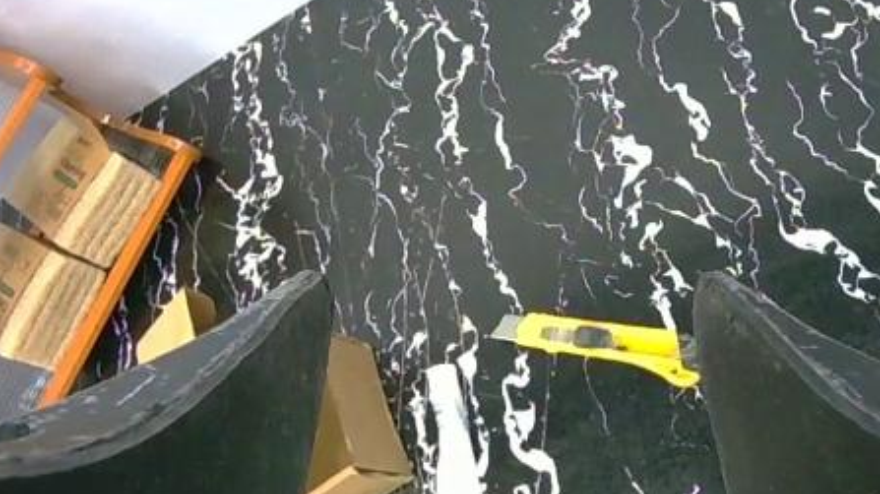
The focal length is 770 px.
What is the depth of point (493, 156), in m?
0.612
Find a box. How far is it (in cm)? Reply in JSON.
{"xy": [77, 189], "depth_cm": 72.2}
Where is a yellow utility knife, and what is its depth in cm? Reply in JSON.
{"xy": [664, 353], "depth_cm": 47.8}
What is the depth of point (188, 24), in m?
0.792
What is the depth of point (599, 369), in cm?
50.1
